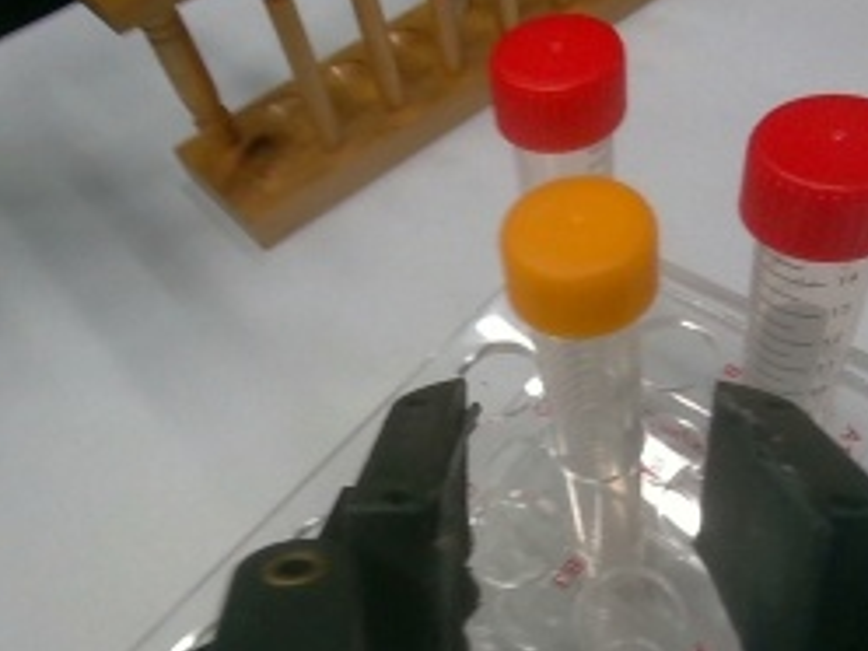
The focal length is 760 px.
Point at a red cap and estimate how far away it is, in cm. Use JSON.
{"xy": [838, 152], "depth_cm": 9.1}
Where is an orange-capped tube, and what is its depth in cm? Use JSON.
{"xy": [579, 239], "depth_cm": 9.7}
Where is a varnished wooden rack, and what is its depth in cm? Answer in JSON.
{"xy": [281, 155], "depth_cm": 29.4}
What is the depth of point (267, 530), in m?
0.218
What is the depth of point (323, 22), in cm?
37.4
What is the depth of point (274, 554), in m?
0.073
